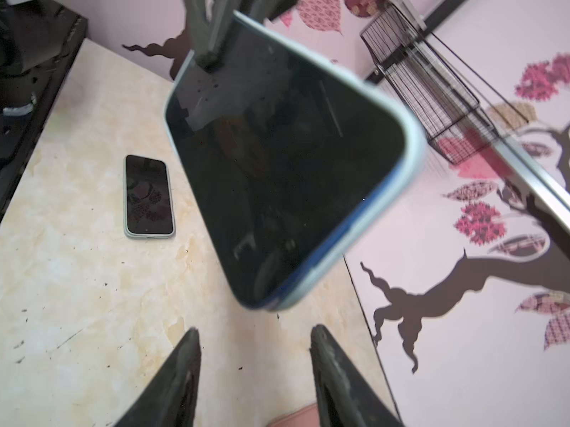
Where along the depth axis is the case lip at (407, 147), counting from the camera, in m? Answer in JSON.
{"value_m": 0.058}
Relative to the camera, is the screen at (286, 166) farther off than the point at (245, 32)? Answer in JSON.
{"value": false}
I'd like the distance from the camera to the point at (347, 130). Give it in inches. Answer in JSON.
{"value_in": 2.7}
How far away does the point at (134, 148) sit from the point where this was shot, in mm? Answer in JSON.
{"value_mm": 413}
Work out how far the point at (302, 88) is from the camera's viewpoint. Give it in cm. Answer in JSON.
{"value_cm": 8.2}
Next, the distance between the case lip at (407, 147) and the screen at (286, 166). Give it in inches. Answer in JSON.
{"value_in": 1.4}
